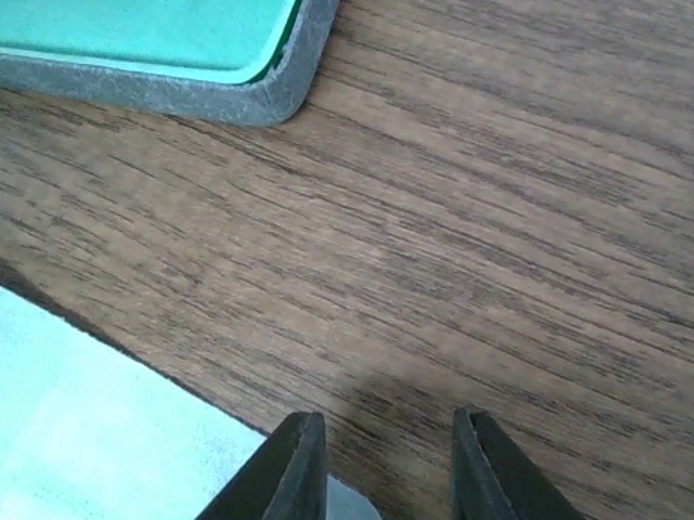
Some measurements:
How far is point (208, 234) from where the picture was taken in millimetres? Number only.
121
Which is closest to the camera between point (155, 303) and point (503, 452)?
point (503, 452)
Relative to point (589, 431), how far back does point (431, 72) sit in millimetres? Number only.
24
